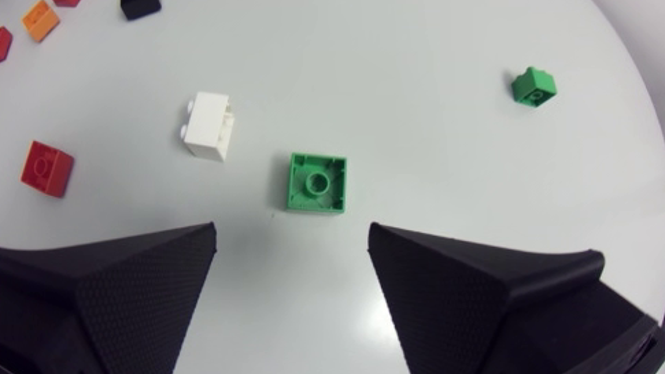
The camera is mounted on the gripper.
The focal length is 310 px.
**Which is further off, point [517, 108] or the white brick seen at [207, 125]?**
point [517, 108]

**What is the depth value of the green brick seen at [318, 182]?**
181 mm

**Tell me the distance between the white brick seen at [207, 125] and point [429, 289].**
138 mm

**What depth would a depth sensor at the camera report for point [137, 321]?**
61 mm

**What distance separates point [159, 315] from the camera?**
72 mm

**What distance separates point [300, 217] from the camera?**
190 mm

